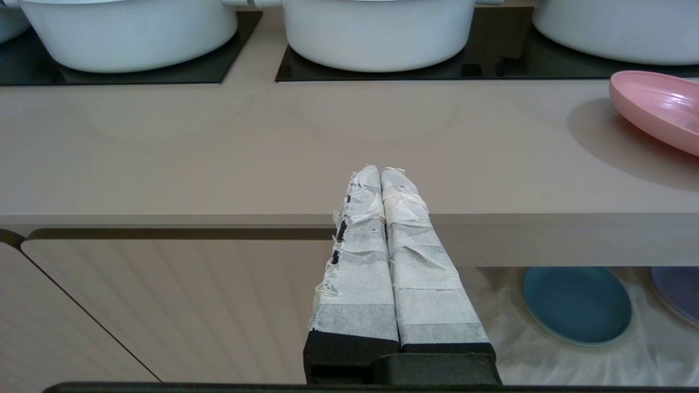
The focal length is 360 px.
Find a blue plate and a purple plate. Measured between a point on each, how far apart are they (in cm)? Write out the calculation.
Blue plate: pixel (576, 305), depth ≈ 65.4 cm
Purple plate: pixel (677, 291), depth ≈ 63.2 cm
Offset in the image plane ≈ 17.0 cm
Depth offset = 65.4 − 63.2 = 2.2 cm
Straight-line distance = √(offset in the image plane² + depth offset²) = √(17.0² + 2.2²) = 17.1 cm
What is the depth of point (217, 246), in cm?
33.1
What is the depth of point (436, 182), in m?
0.33
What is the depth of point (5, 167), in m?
0.36
